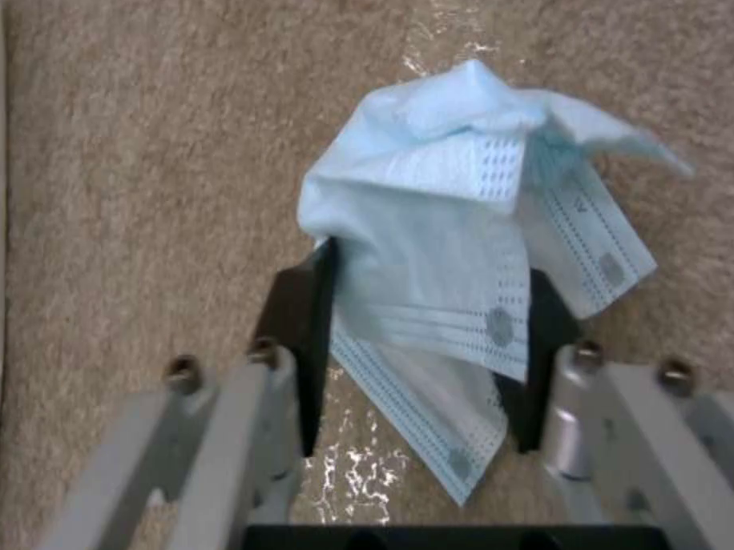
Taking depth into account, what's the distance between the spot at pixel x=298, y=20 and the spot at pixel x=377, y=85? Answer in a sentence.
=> They're about 36 mm apart.
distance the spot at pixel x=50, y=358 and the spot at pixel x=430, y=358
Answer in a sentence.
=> That's roughly 163 mm.
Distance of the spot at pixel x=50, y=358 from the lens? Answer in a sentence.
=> The depth is 170 mm.
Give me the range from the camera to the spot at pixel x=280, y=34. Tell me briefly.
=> 145 mm, roughly.
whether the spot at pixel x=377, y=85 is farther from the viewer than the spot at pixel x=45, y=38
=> No
